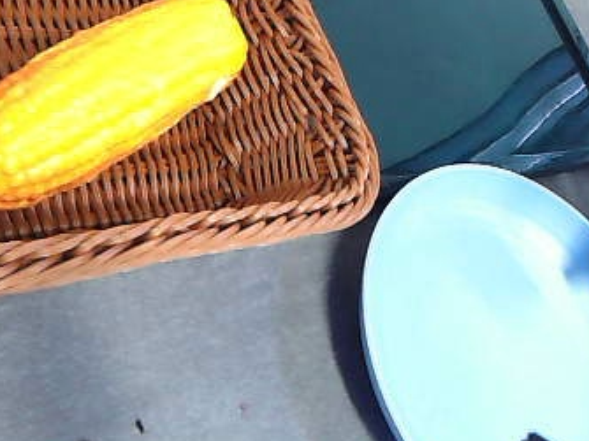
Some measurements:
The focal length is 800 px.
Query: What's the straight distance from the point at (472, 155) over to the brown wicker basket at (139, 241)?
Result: around 25.5cm
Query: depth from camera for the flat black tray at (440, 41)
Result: around 49.1cm
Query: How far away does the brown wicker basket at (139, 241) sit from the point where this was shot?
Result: around 25.5cm
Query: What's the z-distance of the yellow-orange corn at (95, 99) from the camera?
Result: around 28.4cm
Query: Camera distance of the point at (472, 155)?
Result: around 45.7cm
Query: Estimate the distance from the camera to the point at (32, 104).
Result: around 27.3cm
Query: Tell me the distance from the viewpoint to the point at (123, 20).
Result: around 31.0cm
